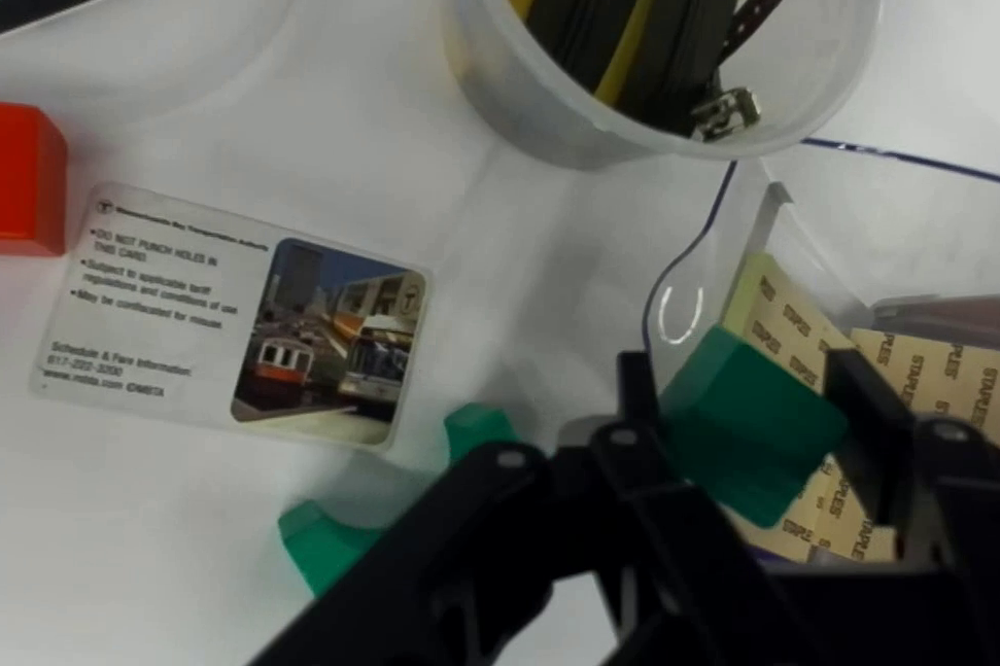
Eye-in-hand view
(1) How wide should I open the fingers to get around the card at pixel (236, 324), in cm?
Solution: 5.4 cm
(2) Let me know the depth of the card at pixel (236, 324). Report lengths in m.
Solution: 0.198 m
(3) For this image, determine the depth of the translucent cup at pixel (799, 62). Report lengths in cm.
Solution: 20.3 cm
